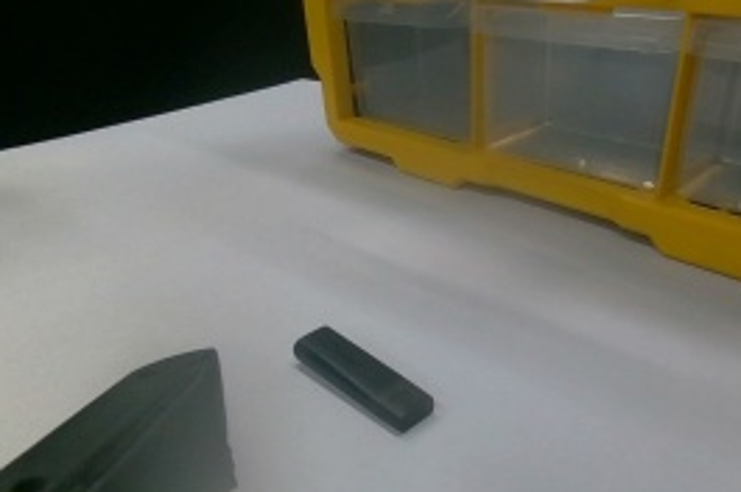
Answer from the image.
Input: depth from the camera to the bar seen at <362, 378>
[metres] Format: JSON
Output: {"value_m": 0.216}
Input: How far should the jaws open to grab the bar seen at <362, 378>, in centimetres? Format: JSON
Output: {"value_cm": 1.7}
